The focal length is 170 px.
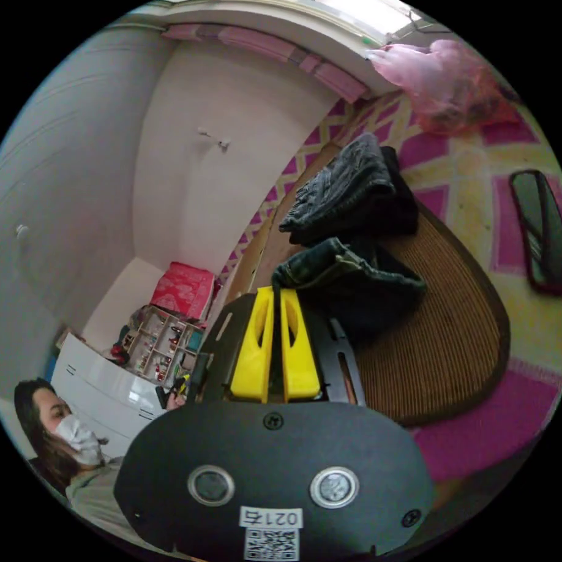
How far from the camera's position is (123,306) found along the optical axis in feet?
8.449

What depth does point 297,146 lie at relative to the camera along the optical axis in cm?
155.9

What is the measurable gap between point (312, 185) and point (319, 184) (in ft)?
0.146

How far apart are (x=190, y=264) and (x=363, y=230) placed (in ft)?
11.514

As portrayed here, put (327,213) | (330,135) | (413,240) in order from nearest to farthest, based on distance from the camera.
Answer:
(413,240), (327,213), (330,135)

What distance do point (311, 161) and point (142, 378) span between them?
389.2 cm

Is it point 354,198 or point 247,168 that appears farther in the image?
point 247,168

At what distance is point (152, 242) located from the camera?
283.3cm

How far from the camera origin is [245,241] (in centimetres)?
263.5

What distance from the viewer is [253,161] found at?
69.05 inches

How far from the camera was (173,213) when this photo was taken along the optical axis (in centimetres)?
237.2

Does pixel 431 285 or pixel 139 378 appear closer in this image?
pixel 431 285

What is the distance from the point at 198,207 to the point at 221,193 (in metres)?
0.466

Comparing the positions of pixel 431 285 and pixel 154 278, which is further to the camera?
pixel 154 278

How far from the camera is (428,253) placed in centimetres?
24.3

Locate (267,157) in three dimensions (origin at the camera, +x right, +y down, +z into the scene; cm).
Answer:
(-14.5, -141.7, 170.0)

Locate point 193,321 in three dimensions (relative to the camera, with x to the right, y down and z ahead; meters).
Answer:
(-1.661, 0.747, 2.975)

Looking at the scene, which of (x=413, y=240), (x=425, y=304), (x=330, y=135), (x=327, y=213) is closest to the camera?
(x=425, y=304)

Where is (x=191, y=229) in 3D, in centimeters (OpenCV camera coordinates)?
(-146.6, -86.4, 258.1)

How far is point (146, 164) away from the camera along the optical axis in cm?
172.2

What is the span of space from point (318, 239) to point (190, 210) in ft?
8.381

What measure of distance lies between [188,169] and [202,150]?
32.9 cm

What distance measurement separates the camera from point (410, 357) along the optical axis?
7.86 inches
